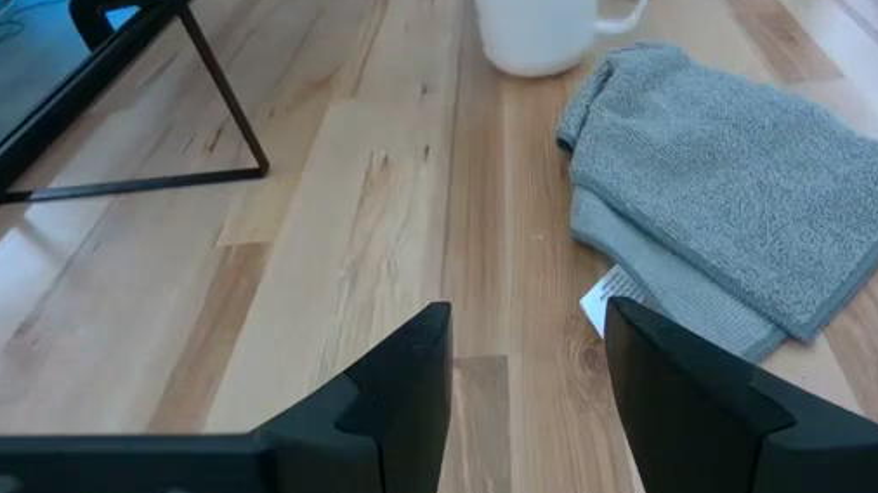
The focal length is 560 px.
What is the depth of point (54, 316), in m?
0.30
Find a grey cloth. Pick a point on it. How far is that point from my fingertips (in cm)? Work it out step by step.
Where the fingertips would meet: at (526, 324), depth: about 11.0 cm
Grey cloth: at (748, 205), depth: about 27.6 cm
Forward = object depth - fingertip depth = 27.6 - 11.0 = 16.6 cm
Right of the fingertips: about 12.5 cm
Down from the fingertips: about -2.9 cm
Straight-line distance = sqrt(forward^2 + right^2 + down^2) = sqrt(16.6^2 + 12.5^2 + (-2.9)^2) = 21.0 cm
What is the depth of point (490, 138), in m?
0.36
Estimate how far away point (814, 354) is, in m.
0.23
